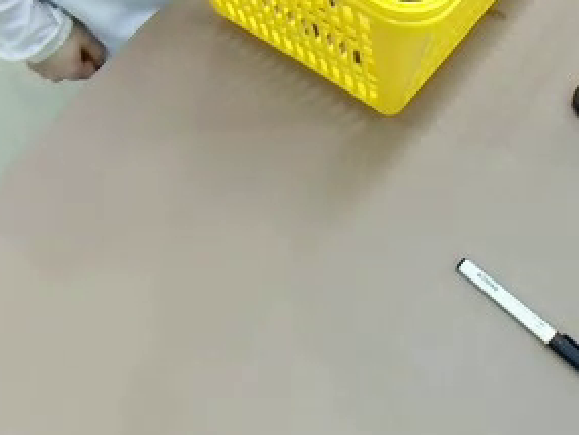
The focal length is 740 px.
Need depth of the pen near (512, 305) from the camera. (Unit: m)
Estimated at 0.51 m.
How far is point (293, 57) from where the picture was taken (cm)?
Roughly 61 cm.
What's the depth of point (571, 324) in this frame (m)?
It's about 0.51 m away.
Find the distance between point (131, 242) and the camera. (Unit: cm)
It's about 56 cm away.
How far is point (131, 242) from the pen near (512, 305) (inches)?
Best guess: 11 in.
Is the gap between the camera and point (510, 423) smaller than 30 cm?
no
